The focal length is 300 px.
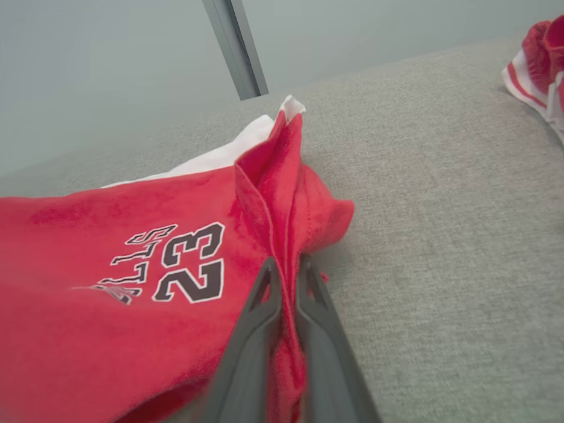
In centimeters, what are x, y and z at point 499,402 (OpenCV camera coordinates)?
(6.5, 5.7, 8.1)

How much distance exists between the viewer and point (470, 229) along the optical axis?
0.125 m

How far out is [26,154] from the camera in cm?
78.1

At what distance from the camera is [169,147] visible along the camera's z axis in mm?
280

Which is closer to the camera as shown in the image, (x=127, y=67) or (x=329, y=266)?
(x=329, y=266)

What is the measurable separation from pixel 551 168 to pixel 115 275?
0.701 ft

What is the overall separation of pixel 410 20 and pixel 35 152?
0.931 metres

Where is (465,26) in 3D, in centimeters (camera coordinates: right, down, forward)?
(33.1, -33.4, 55.0)

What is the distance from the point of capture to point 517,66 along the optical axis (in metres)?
0.193

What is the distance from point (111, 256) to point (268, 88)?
0.582 meters

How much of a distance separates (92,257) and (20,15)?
2.310ft

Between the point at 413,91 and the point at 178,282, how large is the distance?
0.721 feet

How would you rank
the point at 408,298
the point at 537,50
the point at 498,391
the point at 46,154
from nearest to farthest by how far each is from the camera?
the point at 498,391 → the point at 408,298 → the point at 537,50 → the point at 46,154

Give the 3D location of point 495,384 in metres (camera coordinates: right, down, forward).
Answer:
(0.065, 0.053, 0.085)

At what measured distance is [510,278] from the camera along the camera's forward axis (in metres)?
0.106

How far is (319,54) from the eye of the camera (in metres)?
0.606

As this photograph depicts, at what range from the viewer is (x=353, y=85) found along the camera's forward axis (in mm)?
280

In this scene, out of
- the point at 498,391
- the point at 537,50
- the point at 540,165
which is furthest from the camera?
the point at 537,50

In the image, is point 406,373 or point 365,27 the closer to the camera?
point 406,373

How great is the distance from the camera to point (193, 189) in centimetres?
17.4

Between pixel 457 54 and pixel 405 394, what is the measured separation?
0.307 m

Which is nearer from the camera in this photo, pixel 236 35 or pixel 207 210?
pixel 207 210

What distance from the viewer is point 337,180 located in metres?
0.171
